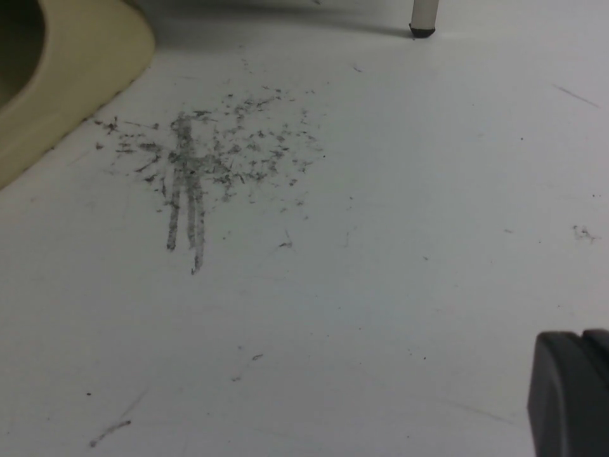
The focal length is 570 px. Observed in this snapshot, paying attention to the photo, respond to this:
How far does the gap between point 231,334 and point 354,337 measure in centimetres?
5.7

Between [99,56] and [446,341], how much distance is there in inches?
11.52

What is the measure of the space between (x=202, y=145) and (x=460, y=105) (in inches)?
7.28

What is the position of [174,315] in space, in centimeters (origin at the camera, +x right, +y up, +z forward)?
(-6.2, -4.2, 27.9)

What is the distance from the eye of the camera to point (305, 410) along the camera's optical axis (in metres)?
0.241

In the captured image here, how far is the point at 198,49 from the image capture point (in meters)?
0.474

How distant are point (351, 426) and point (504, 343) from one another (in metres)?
0.084

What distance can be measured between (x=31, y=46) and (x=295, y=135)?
0.188 metres

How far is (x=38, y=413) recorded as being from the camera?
0.800ft

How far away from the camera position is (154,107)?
0.411 meters

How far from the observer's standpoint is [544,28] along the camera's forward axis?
19.73 inches

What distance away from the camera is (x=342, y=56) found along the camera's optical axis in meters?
0.465

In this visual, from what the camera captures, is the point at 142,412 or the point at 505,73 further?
the point at 505,73

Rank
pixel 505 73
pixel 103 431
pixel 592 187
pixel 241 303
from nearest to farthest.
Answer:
pixel 103 431, pixel 241 303, pixel 592 187, pixel 505 73

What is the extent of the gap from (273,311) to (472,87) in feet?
0.829

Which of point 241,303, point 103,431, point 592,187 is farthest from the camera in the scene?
point 592,187

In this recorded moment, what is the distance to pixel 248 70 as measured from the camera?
0.448m

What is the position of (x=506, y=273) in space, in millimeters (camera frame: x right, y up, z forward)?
(105, -24, 294)

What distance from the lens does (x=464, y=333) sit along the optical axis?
26.8 centimetres

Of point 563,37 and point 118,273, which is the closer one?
point 118,273

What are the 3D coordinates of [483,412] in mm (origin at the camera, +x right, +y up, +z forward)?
(75, -78, 239)

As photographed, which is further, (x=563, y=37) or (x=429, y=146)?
(x=563, y=37)

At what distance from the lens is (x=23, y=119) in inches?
13.60
